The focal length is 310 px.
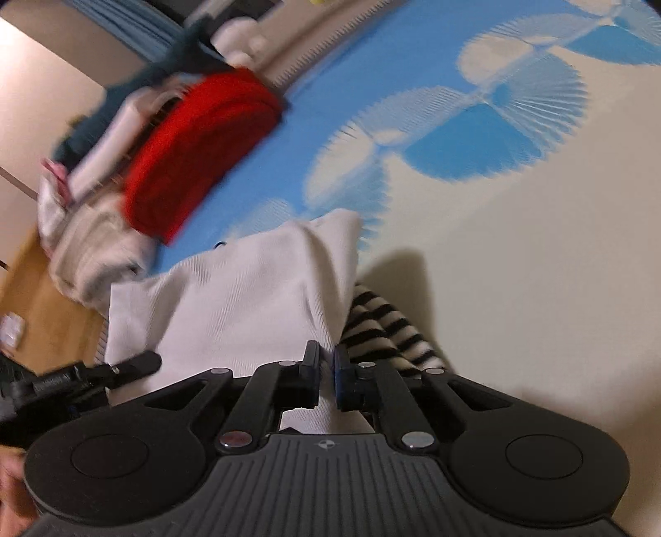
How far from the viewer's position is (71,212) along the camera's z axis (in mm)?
842

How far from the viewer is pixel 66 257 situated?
92.4 cm

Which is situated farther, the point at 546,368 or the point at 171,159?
the point at 171,159

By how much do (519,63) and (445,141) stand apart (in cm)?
19.1

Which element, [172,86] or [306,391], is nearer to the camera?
[306,391]

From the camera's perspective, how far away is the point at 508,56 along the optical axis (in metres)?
0.311

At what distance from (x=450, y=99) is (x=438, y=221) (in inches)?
8.45

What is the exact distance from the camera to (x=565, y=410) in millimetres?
139

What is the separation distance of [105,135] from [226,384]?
118.4 centimetres

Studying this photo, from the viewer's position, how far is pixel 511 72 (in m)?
0.295

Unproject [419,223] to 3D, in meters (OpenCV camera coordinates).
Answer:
(0.093, -0.054, 0.300)

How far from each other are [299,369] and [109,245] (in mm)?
1136

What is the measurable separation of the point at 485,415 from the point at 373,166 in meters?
0.385

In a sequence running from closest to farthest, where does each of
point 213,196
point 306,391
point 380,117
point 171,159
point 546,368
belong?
point 306,391 → point 546,368 → point 380,117 → point 171,159 → point 213,196

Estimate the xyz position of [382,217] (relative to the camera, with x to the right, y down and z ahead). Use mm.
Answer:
(62, -67, 339)

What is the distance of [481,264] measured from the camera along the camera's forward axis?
23.3cm

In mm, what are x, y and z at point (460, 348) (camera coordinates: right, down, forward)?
(99, 54, 212)

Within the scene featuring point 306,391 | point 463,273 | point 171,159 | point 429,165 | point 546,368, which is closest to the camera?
point 306,391

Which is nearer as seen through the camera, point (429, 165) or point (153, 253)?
point (429, 165)

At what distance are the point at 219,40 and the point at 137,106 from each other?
569mm

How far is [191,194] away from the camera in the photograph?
0.853 m

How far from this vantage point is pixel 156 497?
3.6 cm

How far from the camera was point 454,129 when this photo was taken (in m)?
0.325
